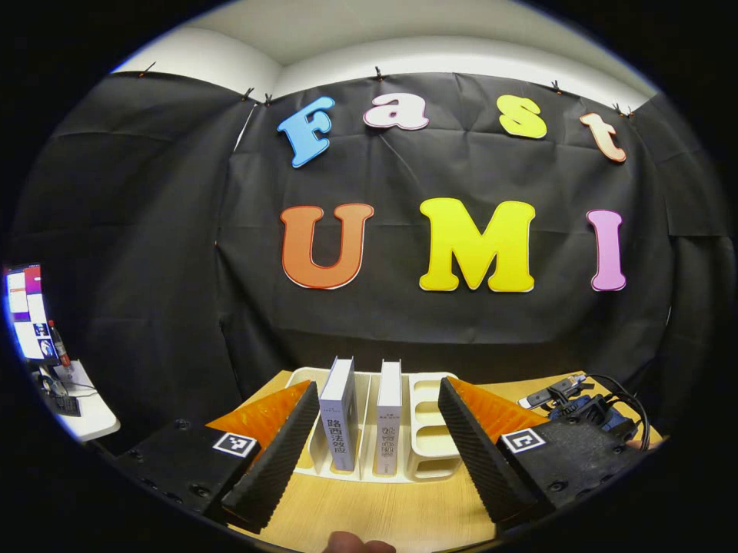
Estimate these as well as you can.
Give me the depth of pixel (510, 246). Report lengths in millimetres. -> That's 621 mm.
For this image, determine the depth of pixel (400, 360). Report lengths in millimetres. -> 712 mm or so.
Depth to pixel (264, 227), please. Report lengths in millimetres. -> That's 779 mm.
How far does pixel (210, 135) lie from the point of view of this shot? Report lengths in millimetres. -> That's 713 mm.
